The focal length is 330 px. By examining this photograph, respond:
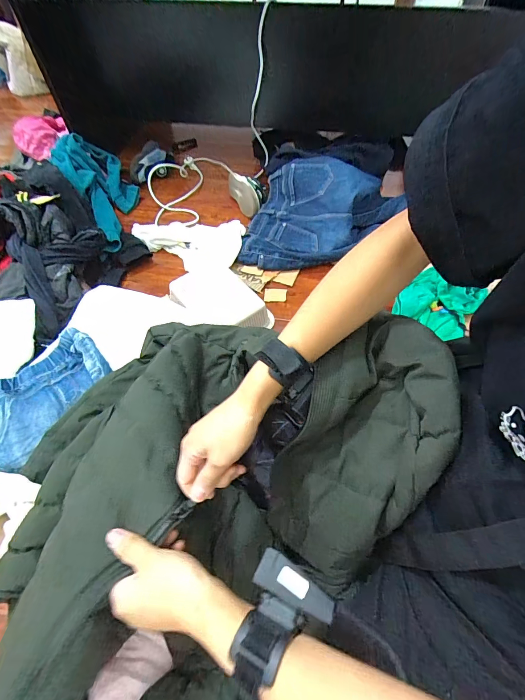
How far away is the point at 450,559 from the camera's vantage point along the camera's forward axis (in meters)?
0.315

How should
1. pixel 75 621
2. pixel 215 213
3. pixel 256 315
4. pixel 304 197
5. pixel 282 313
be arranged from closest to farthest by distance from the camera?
1. pixel 75 621
2. pixel 256 315
3. pixel 282 313
4. pixel 304 197
5. pixel 215 213

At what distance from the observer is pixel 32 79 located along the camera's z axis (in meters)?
1.780

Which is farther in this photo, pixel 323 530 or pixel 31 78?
pixel 31 78

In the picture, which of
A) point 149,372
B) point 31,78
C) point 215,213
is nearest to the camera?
point 149,372

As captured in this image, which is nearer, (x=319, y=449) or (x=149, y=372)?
(x=319, y=449)

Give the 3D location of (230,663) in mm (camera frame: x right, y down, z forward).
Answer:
(-23, 223, 237)

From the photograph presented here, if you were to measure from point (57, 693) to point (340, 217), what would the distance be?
1.012 metres

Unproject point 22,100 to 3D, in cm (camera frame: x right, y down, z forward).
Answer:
(-132.0, -136.9, 183.5)

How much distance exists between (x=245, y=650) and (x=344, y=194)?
1.000 metres

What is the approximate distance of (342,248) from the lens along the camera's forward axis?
0.923 meters

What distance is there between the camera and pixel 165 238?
1008 millimetres

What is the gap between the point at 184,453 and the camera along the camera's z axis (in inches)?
13.31

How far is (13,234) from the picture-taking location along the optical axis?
828mm

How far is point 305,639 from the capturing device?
0.252 m

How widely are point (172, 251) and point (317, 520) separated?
0.869 meters

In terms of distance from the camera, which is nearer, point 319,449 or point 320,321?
point 320,321

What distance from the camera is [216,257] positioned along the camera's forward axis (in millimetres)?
937

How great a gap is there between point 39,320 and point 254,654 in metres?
0.789

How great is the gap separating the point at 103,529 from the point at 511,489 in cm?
36.6

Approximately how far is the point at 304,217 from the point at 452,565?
0.894 metres

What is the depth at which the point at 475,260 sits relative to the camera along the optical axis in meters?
0.263

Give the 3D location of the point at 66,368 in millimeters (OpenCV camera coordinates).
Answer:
(-373, 35, 636)
